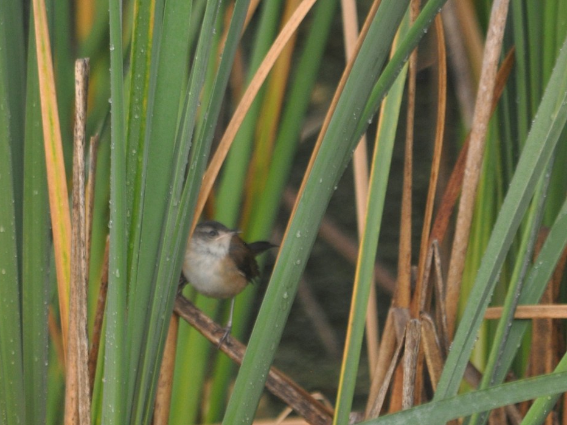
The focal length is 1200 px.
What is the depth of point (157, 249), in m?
0.428
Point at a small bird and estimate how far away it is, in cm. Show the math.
Position in the image: (221, 262)
Endpoints: (212, 221), (227, 337)
Size in pixels = sqrt((227 - 212)^2 + (337 - 221)^2) = 117 px
Actual size: about 7.2 cm
Distance from the camera = focal length * actual size / size in pixels = 1200 * 7.2 / 117 = 73.8 cm
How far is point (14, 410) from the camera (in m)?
0.443
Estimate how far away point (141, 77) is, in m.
0.420
